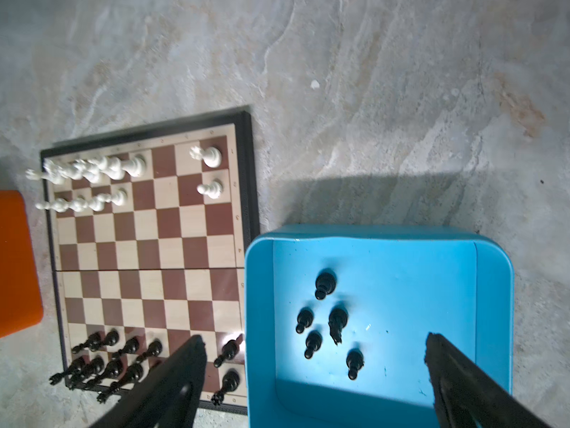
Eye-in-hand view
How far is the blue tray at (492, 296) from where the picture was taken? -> 15.5 centimeters
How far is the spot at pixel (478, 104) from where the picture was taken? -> 17.8 centimeters
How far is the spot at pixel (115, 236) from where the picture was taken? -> 30.6 centimeters
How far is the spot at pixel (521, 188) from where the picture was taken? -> 17.0 centimeters
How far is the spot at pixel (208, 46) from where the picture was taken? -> 26.6 centimeters
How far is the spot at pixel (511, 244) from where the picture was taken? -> 17.4 centimeters
